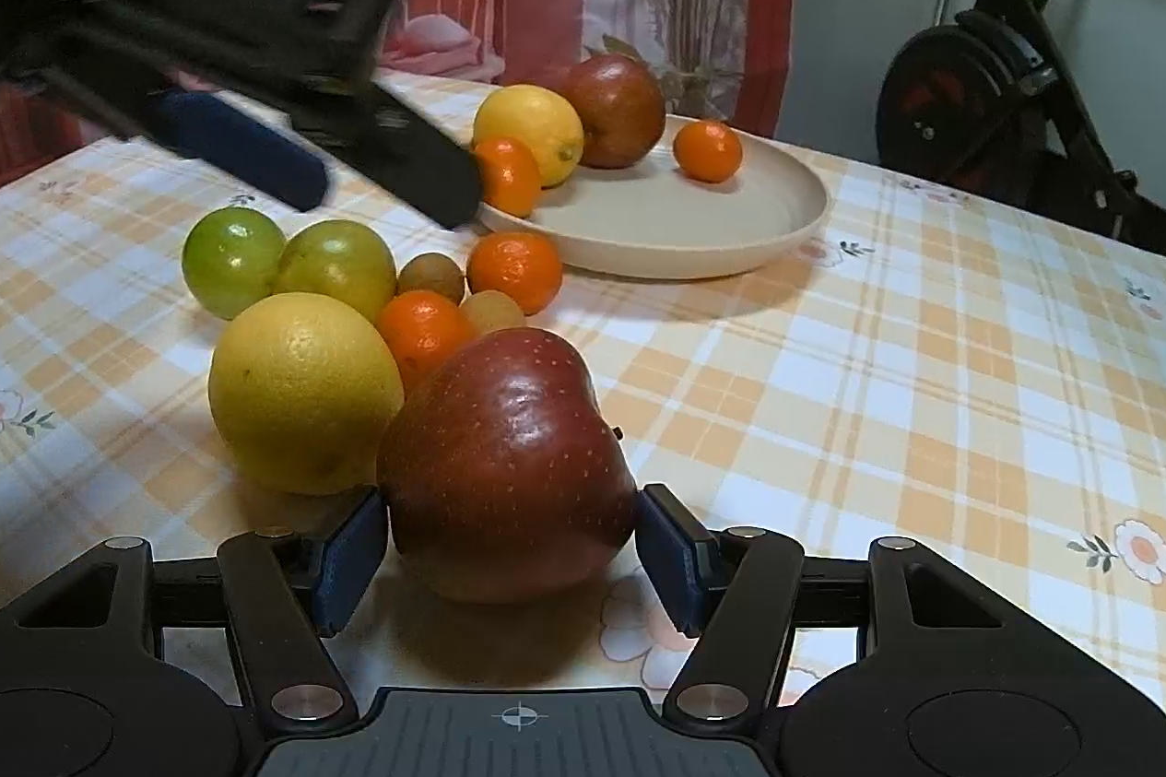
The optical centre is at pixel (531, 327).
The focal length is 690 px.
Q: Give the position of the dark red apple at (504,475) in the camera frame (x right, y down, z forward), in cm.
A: (-0.1, 2.3, 11.5)
